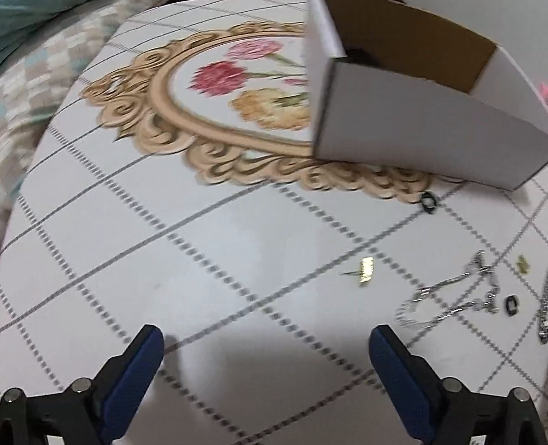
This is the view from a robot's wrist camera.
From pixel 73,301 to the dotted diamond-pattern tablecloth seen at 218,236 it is 9.3 cm.
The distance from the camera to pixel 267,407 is 10.6 cm.
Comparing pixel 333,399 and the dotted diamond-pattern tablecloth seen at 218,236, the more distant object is the dotted diamond-pattern tablecloth seen at 218,236.
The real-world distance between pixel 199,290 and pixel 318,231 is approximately 6.7 cm.
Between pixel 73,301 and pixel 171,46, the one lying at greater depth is pixel 171,46.
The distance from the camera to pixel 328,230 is 14.3 cm.
